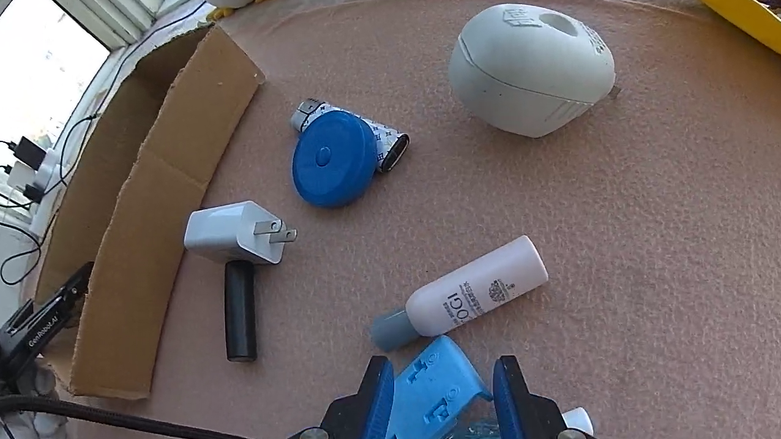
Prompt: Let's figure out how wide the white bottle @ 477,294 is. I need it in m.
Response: 0.019 meters

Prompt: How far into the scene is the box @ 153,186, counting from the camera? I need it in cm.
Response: 17.0 centimeters

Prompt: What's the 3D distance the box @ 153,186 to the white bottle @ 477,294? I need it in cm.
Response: 19.3 centimeters

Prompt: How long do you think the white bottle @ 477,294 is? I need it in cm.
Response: 7.4 centimeters

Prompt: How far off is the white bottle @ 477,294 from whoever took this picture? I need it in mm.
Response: 139 millimeters

